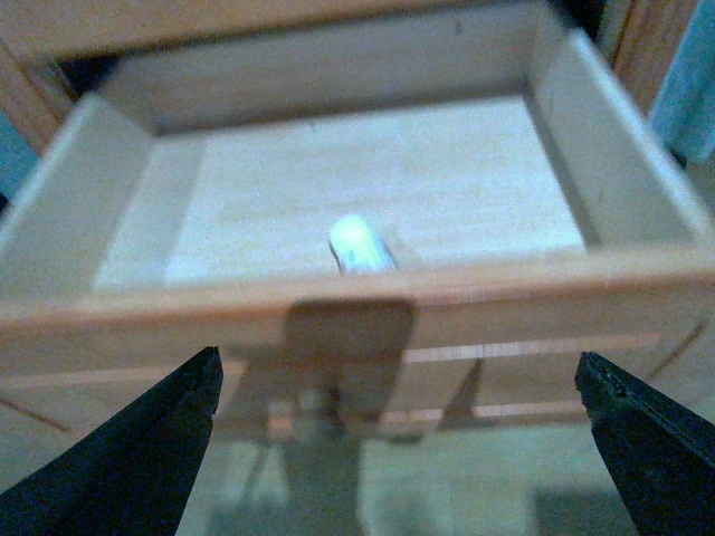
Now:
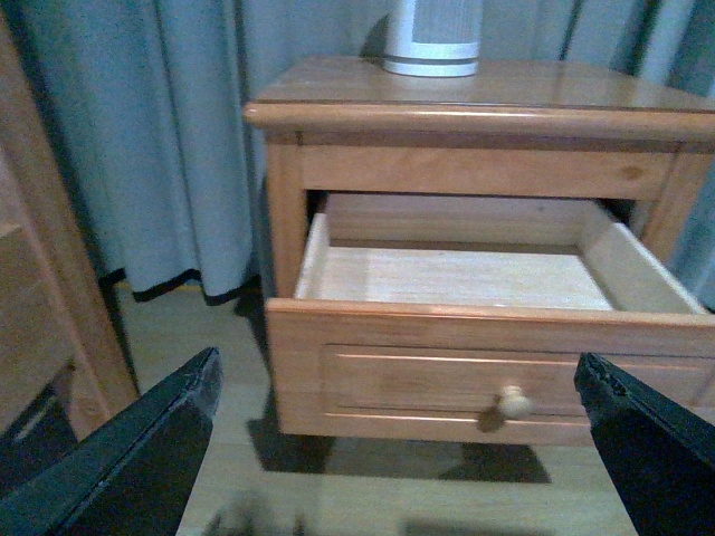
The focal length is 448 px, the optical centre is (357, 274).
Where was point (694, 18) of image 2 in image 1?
out of view
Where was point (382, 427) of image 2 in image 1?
out of view
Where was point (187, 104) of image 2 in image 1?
out of view
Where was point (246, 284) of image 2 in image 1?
hidden
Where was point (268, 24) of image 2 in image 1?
out of view
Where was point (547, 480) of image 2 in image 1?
hidden
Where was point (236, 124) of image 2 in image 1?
out of view
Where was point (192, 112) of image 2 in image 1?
out of view
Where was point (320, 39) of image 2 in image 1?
out of view
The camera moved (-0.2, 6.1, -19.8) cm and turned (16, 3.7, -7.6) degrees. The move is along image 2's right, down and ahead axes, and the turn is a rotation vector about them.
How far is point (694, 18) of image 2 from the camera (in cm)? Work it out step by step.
Same point in image 1: out of view, so can't triangulate
Estimated depth ≈ 66.2 cm
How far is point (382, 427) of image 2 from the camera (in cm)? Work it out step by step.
Same point in image 1: out of view, so can't triangulate
Estimated depth ≈ 36.4 cm
